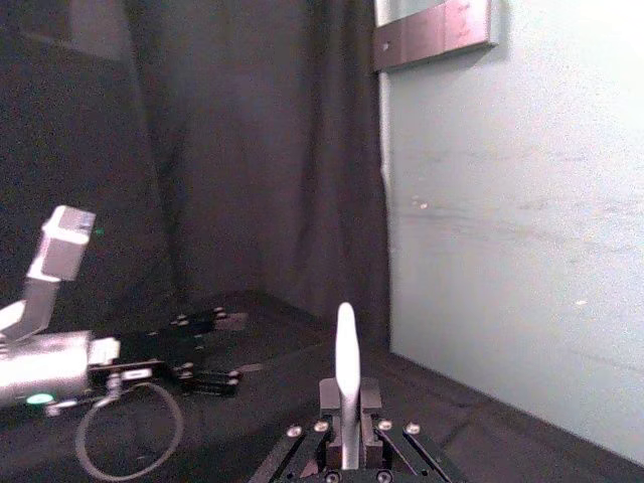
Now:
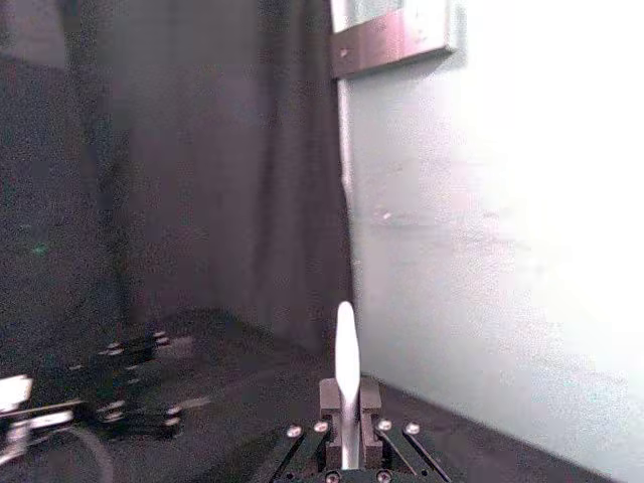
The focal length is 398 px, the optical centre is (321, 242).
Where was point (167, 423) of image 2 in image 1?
[229, 382]
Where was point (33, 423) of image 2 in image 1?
[123, 376]
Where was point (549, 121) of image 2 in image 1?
[590, 115]
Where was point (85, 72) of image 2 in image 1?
[148, 71]
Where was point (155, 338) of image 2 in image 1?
[216, 312]
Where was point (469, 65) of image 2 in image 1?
[510, 59]
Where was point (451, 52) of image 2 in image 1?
[493, 46]
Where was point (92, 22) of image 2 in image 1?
[155, 25]
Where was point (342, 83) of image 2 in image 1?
[384, 75]
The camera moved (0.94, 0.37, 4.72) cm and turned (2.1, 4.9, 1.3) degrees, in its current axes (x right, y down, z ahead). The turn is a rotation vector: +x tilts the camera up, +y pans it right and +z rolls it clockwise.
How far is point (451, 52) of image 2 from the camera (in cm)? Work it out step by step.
In image 1: (493, 46)
Lens distortion: small
With the camera's turn undone = (493, 46) rotated by (-2.1, -4.9, -1.3) degrees = (447, 66)
Shift in y = 66 − 52 = 14 px
Pixels from centre = 66 − 242 = -176 px
Depth = (focal length × move down − pixels from centre × move ahead) ÷ shift = (398 × 0.37 − (-176) × 4.72) ÷ 14 = (147.26 − (-830.72)) ÷ 14 = 977.98 ÷ 14 = 69.9 cm
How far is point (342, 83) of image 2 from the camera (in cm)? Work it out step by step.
In image 1: (384, 75)
Lens distortion: small
With the camera's turn undone = (384, 75) rotated by (-2.1, -4.9, -1.3) degrees = (345, 92)
Shift in y = 92 − 83 = 9 px, too small to triangulate
Depth by eye ≈ 86.5 cm
